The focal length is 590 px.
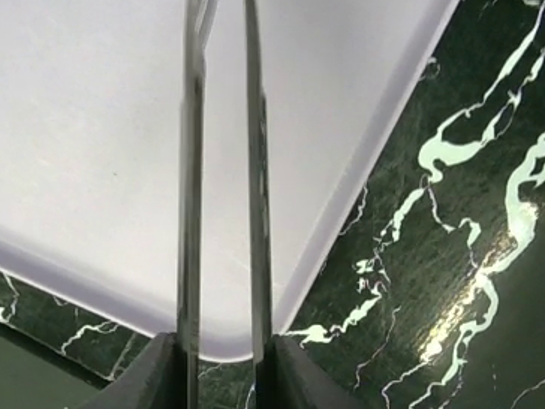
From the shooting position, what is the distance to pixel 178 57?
25.3cm

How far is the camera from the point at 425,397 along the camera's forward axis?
287mm

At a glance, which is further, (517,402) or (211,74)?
(517,402)

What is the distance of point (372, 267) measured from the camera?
0.896 ft

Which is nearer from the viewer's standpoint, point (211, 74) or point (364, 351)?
point (211, 74)

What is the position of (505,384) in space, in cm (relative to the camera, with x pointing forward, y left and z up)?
(28.4, -11.3, -8.7)

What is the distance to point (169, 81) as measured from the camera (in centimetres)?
25.5

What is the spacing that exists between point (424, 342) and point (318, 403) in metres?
0.199

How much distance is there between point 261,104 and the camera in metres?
0.255

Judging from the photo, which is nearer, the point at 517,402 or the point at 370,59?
the point at 370,59

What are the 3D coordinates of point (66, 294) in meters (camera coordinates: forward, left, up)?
(0.272, 0.099, -0.043)

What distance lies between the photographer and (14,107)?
260 mm

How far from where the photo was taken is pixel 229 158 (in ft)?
0.857

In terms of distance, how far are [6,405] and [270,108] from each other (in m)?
0.209

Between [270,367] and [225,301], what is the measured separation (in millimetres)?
148

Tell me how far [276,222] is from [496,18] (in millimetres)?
121

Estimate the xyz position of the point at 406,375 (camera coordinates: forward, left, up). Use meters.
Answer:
(0.285, -0.066, -0.084)

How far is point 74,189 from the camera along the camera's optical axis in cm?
26.8

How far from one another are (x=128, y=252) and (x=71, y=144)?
55 millimetres

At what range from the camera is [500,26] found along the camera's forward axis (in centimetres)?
24.8

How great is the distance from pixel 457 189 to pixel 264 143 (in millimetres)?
87
